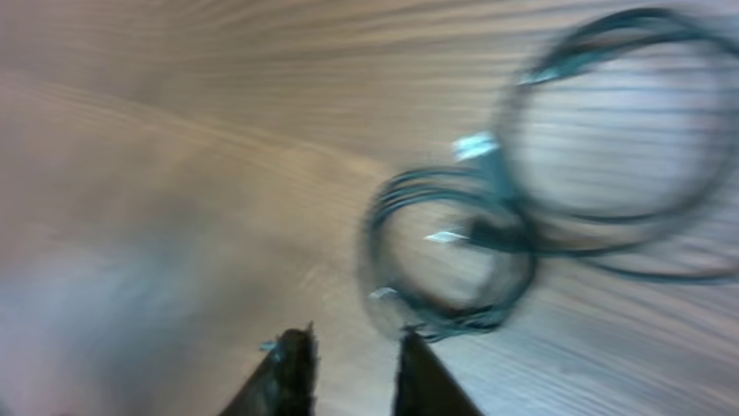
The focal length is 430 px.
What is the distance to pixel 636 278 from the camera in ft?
0.714

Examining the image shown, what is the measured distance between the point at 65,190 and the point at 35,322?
170 mm

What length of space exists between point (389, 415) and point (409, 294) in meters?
0.083

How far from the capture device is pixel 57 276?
46.1 centimetres

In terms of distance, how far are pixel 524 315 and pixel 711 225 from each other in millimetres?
99

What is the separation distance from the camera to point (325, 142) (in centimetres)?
29.5

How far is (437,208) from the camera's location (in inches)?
10.31

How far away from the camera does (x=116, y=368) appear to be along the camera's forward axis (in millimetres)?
421

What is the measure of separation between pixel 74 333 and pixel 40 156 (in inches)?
7.75

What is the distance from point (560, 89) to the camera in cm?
22.7

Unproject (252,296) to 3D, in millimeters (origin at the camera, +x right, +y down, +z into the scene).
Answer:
(-90, 68, 333)

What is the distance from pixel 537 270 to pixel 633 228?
51mm

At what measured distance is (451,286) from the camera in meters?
0.261

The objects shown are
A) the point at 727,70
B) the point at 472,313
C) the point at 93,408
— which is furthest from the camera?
the point at 93,408

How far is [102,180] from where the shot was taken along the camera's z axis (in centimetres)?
41.4

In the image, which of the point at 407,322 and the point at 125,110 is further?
the point at 125,110

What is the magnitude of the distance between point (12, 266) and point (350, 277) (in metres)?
0.466

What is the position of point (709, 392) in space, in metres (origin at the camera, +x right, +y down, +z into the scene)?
(0.161, 0.087, 0.208)

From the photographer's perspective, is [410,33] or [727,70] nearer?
[727,70]

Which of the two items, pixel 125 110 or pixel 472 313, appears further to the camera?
pixel 125 110

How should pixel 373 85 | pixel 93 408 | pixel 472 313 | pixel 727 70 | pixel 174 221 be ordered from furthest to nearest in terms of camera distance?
pixel 93 408
pixel 174 221
pixel 373 85
pixel 472 313
pixel 727 70

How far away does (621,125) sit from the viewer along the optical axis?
0.708ft

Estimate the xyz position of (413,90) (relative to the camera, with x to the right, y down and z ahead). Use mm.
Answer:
(27, -72, 264)
